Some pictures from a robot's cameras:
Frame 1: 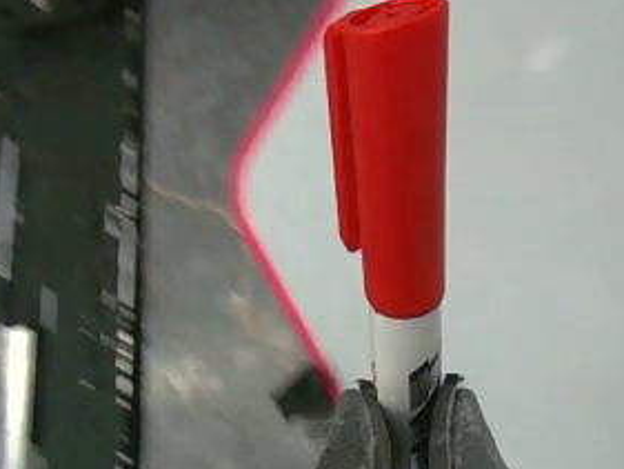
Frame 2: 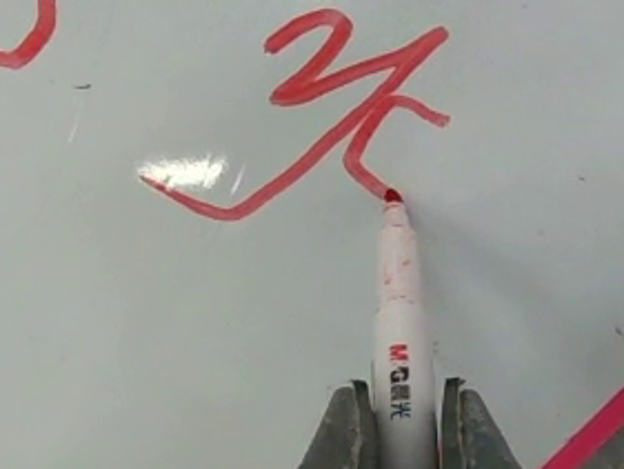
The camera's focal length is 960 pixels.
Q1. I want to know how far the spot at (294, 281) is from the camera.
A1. The depth is 8.0 inches.

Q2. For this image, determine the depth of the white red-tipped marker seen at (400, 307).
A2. Roughly 5.7 inches.

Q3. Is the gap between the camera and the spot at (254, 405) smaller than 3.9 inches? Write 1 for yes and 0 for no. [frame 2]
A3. 0

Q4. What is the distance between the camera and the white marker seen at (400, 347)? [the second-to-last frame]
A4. The white marker seen at (400, 347) sits about 5.1 inches away.

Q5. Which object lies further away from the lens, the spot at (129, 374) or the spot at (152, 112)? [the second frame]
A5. The more distant is the spot at (129, 374).

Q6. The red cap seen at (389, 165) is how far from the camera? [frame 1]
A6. I'd estimate 4.5 inches.

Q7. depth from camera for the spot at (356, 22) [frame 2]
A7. I'd say 6.8 inches.

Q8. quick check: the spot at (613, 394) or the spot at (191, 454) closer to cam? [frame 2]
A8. The spot at (613, 394) sits closer.

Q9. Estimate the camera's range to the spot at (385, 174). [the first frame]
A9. I'd estimate 4.5 inches.

